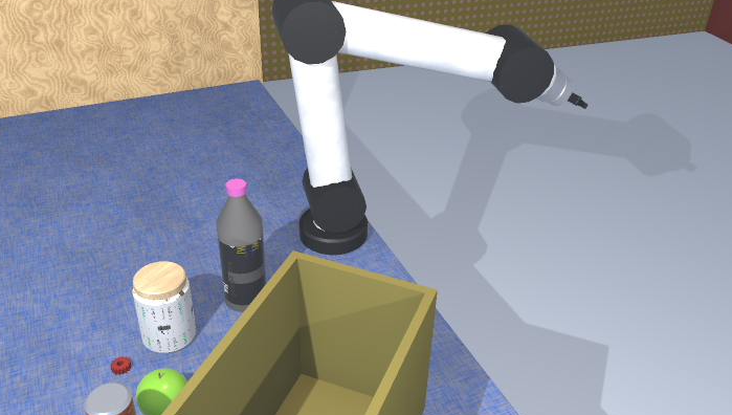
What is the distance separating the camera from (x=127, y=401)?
83.6 cm

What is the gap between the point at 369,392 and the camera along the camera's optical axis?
39.88 inches

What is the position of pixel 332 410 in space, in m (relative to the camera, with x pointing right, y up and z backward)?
(-0.047, -0.284, -0.994)

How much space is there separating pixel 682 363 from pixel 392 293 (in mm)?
1500

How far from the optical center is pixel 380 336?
94.5 centimetres

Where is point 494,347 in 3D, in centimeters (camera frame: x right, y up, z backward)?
(38.2, -41.4, -208.7)

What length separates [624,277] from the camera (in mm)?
2372

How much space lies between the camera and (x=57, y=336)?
1.10 meters

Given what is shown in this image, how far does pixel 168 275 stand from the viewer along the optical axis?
1.04 meters

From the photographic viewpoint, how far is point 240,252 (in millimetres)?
1090

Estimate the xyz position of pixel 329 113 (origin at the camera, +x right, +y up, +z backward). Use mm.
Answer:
(-60, 153, -1152)

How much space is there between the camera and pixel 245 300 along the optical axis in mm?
1145

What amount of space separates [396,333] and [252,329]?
7.68 inches

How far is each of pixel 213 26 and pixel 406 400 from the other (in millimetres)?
1233

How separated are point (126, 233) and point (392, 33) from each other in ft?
2.06

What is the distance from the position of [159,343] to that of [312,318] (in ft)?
0.83

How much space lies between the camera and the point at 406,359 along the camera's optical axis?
0.80 meters
